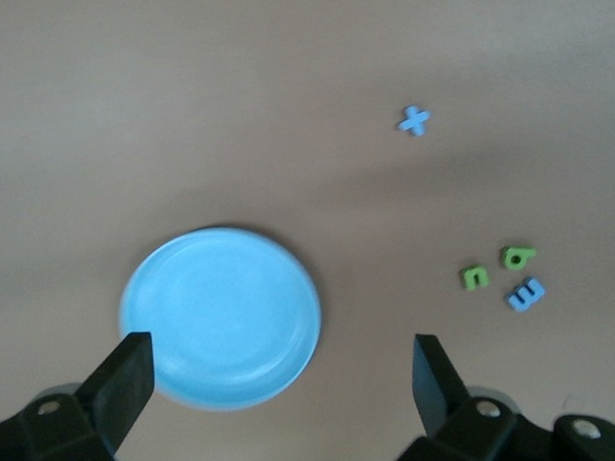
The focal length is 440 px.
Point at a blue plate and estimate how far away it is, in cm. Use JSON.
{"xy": [227, 304], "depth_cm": 46.8}
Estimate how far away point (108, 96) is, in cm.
42.2
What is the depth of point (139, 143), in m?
0.43
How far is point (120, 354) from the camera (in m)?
0.13
